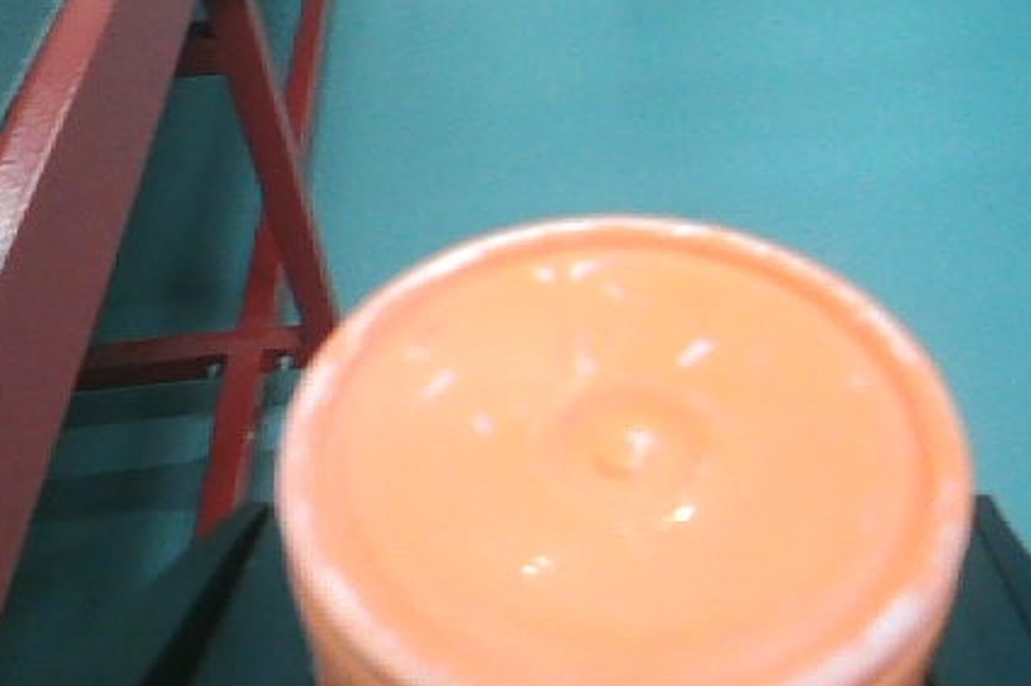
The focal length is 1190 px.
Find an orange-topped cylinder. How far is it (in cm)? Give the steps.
Position in the image: (631, 483)
Edge pixels: (285, 544), (966, 544)
Size in pixels = 966 - 285 = 681 px
True size ≈ 4.9 cm
Depth = focal length × true size / size in pixels = 1190 × 4.9 / 681 = 8.6 cm
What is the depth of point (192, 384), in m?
1.52
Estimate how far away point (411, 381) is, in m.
0.10
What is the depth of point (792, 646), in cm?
7.9
